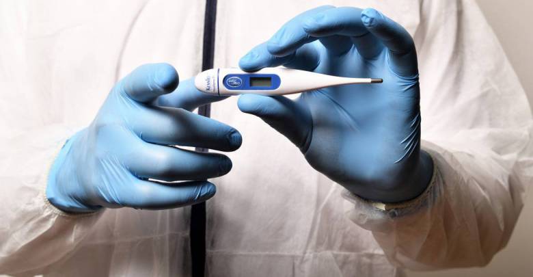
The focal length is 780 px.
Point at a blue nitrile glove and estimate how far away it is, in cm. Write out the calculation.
Position in the image: (352, 111)
Edges: (297, 16), (409, 198)
Apparent span = sqrt((409 - 297)^2 + (198 - 16)^2) = 214 px
True span: about 14.7 cm
Distance = focal length * true span / apparent span = 780 * 14.7 / 214 = 53.6 cm
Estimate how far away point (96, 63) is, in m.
0.627
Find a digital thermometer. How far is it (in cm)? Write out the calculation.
Position in the image: (268, 81)
Edges: (194, 82), (383, 81)
Apparent span = sqrt((383 - 194)^2 + (82 - 81)^2) = 189 px
True span: about 12.5 cm
Distance = focal length * true span / apparent span = 780 * 12.5 / 189 = 51.6 cm
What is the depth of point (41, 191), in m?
0.577
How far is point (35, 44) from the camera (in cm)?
62.7
